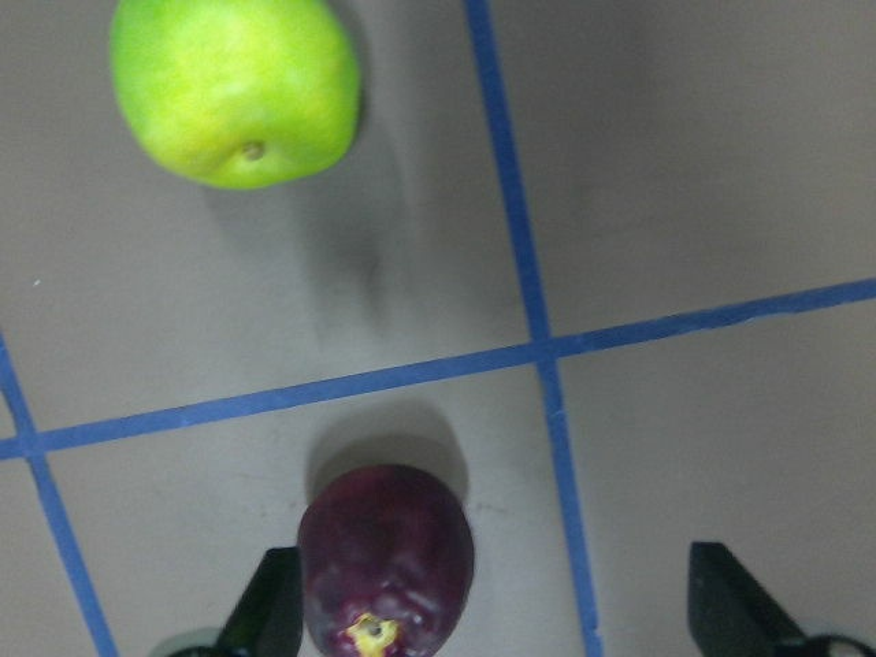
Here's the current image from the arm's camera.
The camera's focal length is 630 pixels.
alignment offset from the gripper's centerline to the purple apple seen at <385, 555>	left by 34 millimeters / down by 34 millimeters
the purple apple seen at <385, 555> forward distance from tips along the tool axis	73 millimeters
